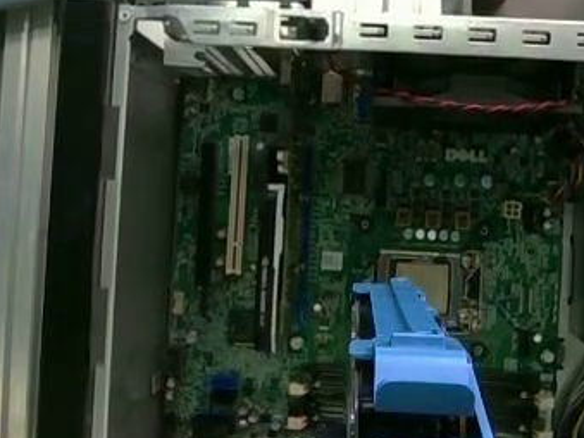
Operator: How far away does the bracket @ (412, 423) sit from the point where this was shot? Use centimeters. No need to be exact.
Robot: 12
Operator: What's the distance from my viewpoint to the spot at (321, 145)? Use centimeters. No need to be exact.
Robot: 43
Operator: How far away does the motherboard @ (388, 206) sit from the point where this was shot? Use centimeters. No need to be exact.
Robot: 42
Operator: If you stretched a string from the motherboard @ (388, 206) straight to the bracket @ (412, 423), how long would it be? Use centimeters. No need to be exact.
Robot: 31
